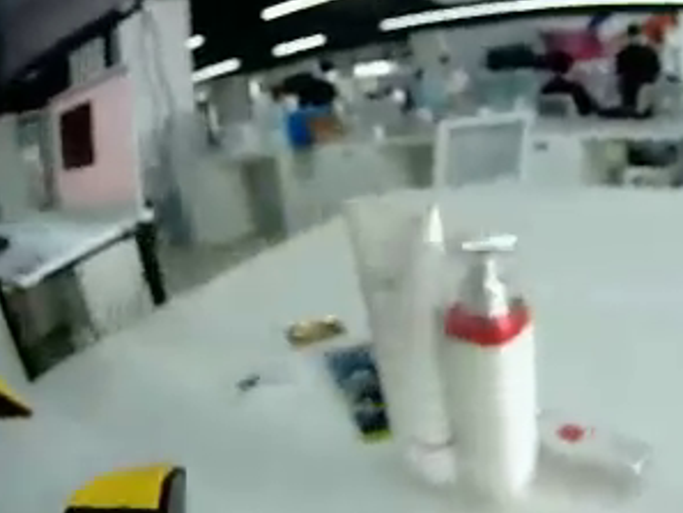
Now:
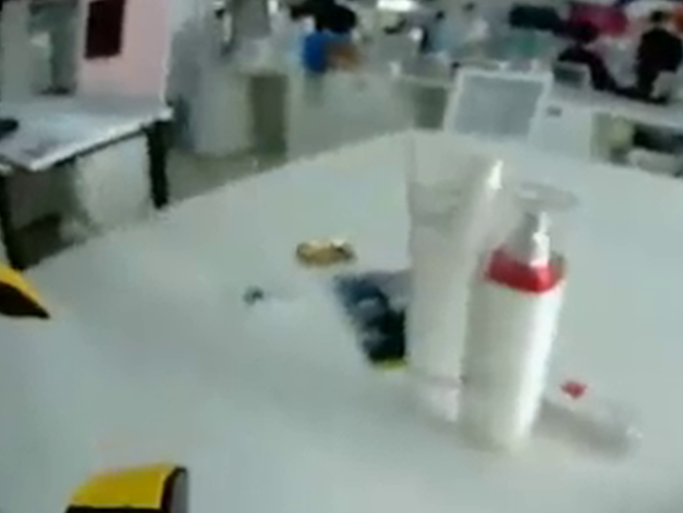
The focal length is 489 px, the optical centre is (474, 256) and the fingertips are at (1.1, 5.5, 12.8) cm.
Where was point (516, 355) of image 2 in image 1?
[492, 409]
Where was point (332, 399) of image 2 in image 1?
[327, 476]
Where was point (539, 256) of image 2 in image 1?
[496, 304]
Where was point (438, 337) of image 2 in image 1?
[415, 401]
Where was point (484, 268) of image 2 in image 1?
[442, 325]
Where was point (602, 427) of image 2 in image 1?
[608, 468]
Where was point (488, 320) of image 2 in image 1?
[458, 378]
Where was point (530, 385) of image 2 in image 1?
[517, 437]
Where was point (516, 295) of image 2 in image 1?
[479, 348]
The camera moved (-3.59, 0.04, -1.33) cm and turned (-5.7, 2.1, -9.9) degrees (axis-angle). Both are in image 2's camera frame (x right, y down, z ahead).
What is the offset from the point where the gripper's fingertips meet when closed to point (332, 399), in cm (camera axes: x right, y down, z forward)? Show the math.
Match in image 1: (327, 476)
Lens distortion: too large to triangulate
Depth by eye ≈ 32.6 cm
Right of the camera ≈ -10.1 cm
Down from the camera ≈ 10.1 cm
From the fingertips = (right, down, depth) - fingertips = (-10.1, 10.1, 32.6) - (1.1, 5.5, 12.8) = (-11.2, 4.6, 19.8) cm
Between the fingers? no
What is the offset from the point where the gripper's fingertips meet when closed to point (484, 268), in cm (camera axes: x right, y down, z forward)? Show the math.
Match in image 1: (442, 325)
Lens distortion: small
Without the rotation = (442, 325) rotated by (5.7, -2.1, 9.9) degrees = (417, 268)
Parallax in x = 417 - 484 = -67 px
Pixels from centre = 417 - 474 = -57 px
Depth = (focal length · move right - pixels from centre · move ahead) / parallax = (489 · (-3.59) - (-57) · (-1.33)) / (-67) = (-1755.51 - 75.81) / (-67) = -1831.32 / (-67) = 27.3 cm
Right of the camera = (x - centre x) · depth / focal length = (484 - 474) · 27.3 / 489 = 0.6 cm
Down from the camera = (y - centre y) · depth / focal length = (268 - 256) · 27.3 / 489 = 0.7 cm
From the fingertips = (right, down, depth) - fingertips = (0.6, 0.7, 27.3) - (1.1, 5.5, 12.8) = (-0.5, -4.8, 14.5) cm
Between the fingers? no
